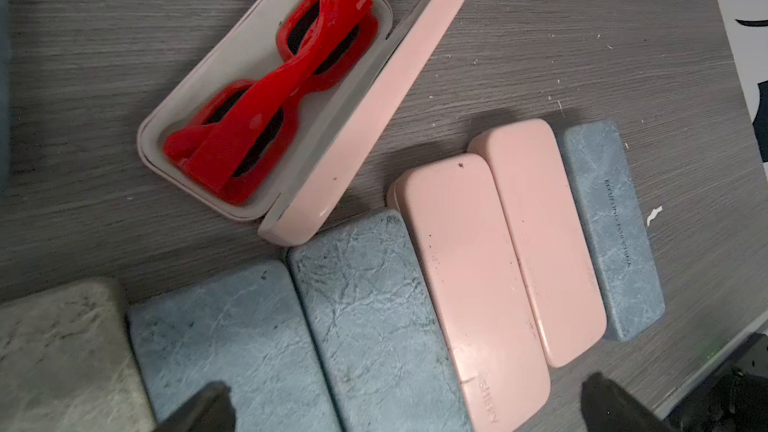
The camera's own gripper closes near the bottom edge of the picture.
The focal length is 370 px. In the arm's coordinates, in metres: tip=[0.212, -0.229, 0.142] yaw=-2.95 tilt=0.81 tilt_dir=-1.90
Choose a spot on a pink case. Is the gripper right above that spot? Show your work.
Pink case: at (368, 103)
Spot straight below the gripper: (311, 346)
Offset right in the image ≈ 0.007 m
Offset up in the image ≈ 0.097 m
Image right, in the arm's axes = (cos(yaw), sin(yaw)) = (cos(-2.95), sin(-2.95)) = (-0.982, -0.190)
Image up, in the arm's axes = (-sin(yaw), cos(yaw)) = (0.190, -0.982)
Move = offset right × image right + offset up × image up = 0.007 × (-0.982, -0.190) + 0.097 × (0.190, -0.982) = (0.012, -0.097) m
New position = tip + move = (0.212, -0.229) + (0.012, -0.097) = (0.224, -0.326) m
Distance to move = √(0.012² + (-0.097)²) = 0.098 m
Lined up (within 0.02 m)? 0.098 ≥ 0.02, so no
